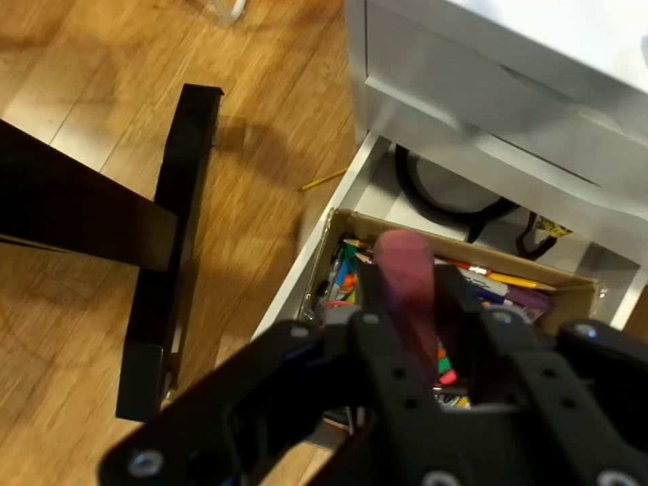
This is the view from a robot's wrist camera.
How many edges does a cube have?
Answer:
A cube has 12 edges.
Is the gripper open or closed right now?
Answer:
It looks mostly closed, with its fingers near each other on either side of something reddish.
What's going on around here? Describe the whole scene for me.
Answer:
A white drawer unit stands on a wooden floor with one drawer pulled out, showing a cardboard box full of colourful stationery and some black looped items behind it. A black piece of furniture with a wide foot stands to the left, and a thin yellow stick lies on the floor. A black gripper reaches in from the bottom of the view.
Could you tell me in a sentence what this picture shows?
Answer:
A black gripper with a blurry reddish object between its fingers is above an open white drawer that has a cardboard box of pens and pencils in it.
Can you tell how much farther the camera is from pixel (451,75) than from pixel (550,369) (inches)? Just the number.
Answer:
9.6
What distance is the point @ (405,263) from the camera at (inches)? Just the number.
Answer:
6.7
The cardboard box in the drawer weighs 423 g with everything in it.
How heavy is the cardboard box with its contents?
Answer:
It weighs 423 g.
